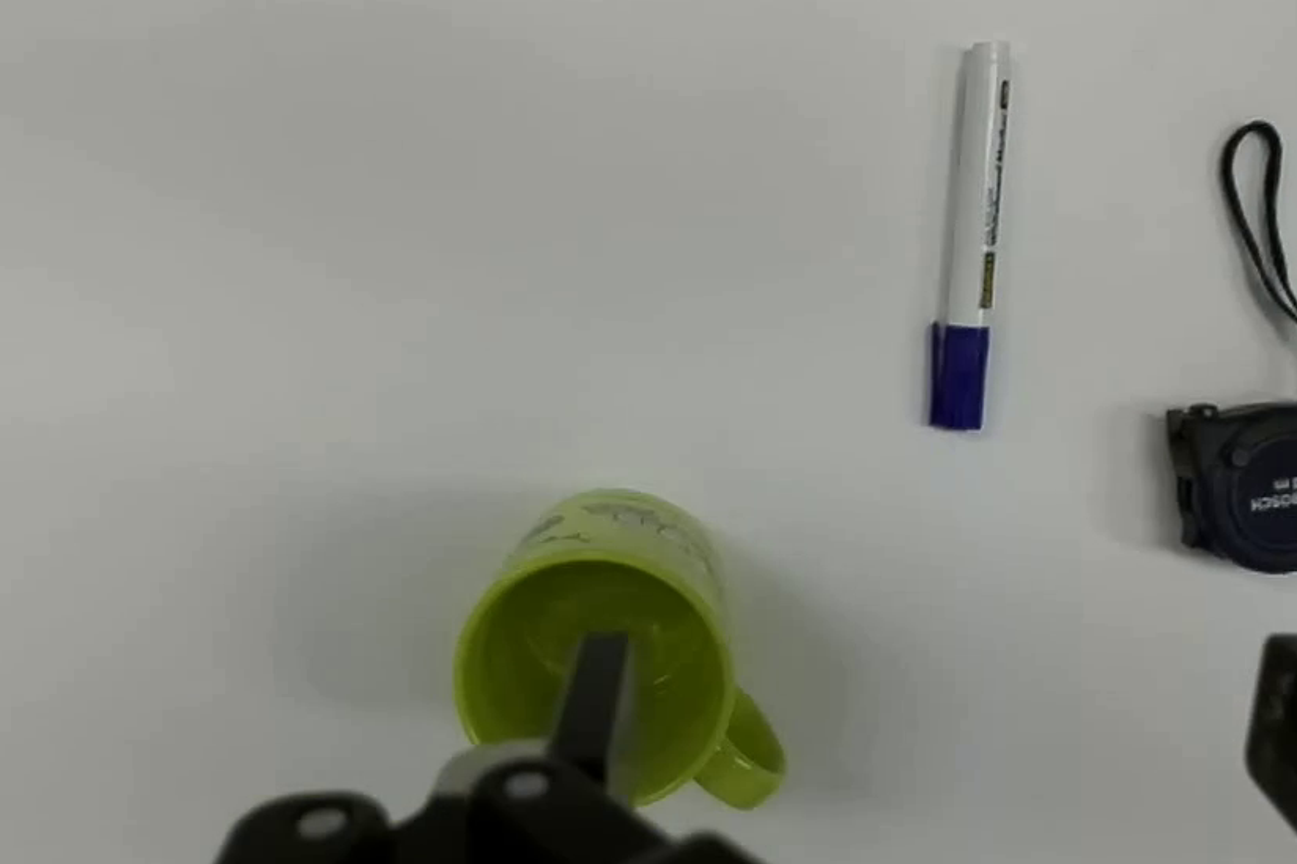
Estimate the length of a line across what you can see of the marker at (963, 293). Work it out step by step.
True size ≈ 13.4 cm
Endpoints: (953, 431), (984, 43)
Size in pixels = √((984 − 953)² + (431 − 43)²) = 389 px
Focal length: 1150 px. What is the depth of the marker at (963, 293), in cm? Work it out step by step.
Depth = focal length × true size ÷ size in pixels = 1150 × 13.4 ÷ 389 = 39.6 cm
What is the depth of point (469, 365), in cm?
42.0
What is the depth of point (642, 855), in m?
0.098
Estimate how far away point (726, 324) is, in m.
0.419
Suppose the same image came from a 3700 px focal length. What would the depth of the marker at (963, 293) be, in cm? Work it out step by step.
Depth = focal length × true size ÷ size in pixels = 3700 × 13.4 ÷ 389 = 127.5 cm
